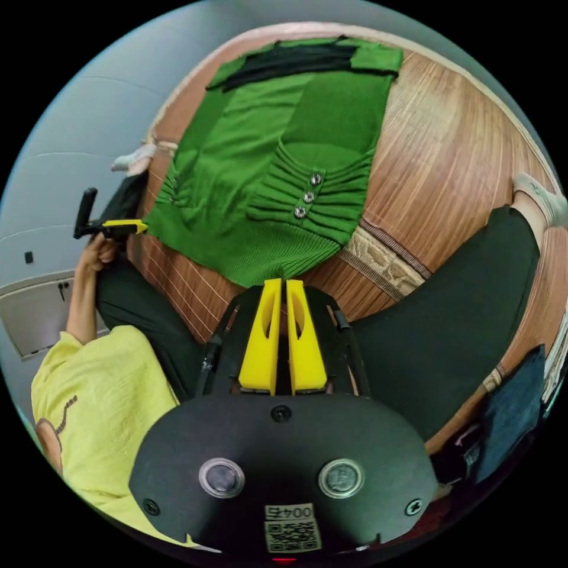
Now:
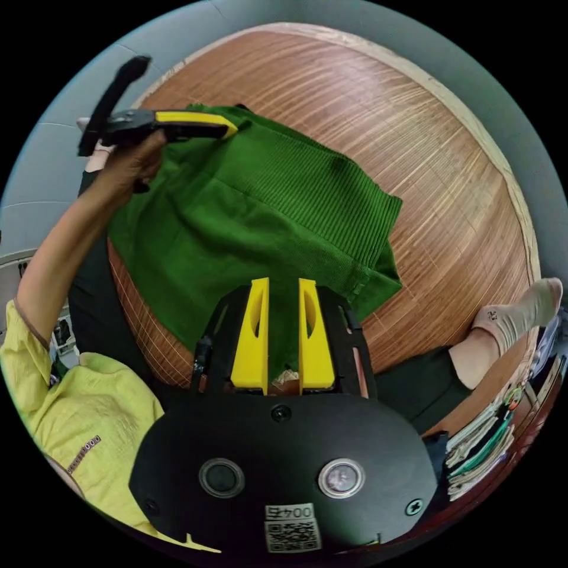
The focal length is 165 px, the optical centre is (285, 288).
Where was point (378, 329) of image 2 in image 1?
[415, 174]
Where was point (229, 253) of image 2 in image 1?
[270, 149]
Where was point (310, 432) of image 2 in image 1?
on the gripper
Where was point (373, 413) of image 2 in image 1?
on the gripper
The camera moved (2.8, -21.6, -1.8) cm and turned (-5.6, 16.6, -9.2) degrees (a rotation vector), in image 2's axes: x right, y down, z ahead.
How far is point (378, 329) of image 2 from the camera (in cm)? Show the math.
In image 1: (415, 174)
Lens distortion: too large to triangulate
Depth by eye: about 21.5 cm
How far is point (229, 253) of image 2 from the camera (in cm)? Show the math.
In image 1: (270, 149)
Lens distortion: too large to triangulate
Depth by eye: about 20.6 cm
